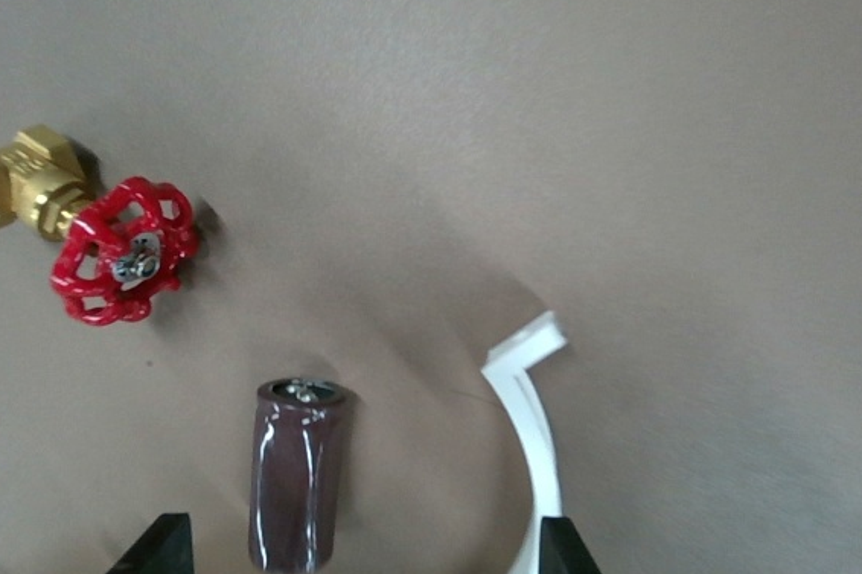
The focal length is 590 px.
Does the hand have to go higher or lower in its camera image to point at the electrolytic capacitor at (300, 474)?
up
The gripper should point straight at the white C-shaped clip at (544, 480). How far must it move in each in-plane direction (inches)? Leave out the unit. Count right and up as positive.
(+2.1, +0.5)
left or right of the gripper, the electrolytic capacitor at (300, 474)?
left
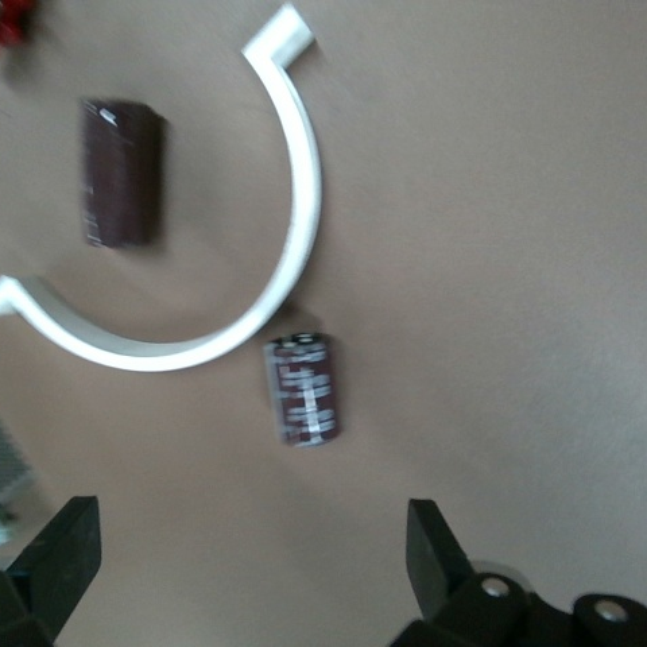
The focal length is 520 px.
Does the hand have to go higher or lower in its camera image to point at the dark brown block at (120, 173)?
up
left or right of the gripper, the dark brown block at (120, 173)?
left
